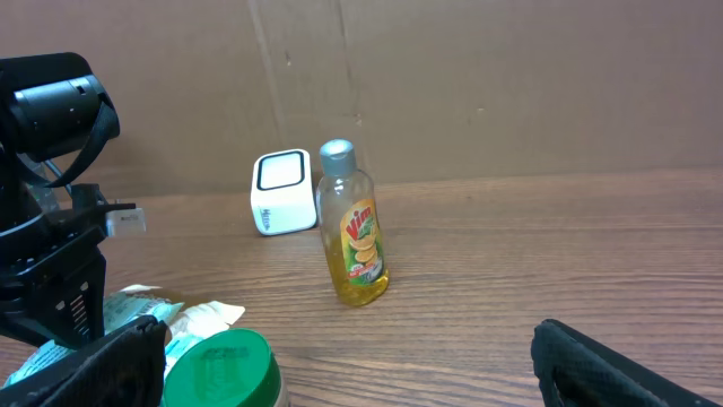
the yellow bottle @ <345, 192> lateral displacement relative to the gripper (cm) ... 1.3 left
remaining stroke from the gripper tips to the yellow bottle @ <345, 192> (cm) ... 23.2
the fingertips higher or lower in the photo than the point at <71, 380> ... higher
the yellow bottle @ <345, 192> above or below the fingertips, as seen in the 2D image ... above
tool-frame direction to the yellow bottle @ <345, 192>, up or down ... down
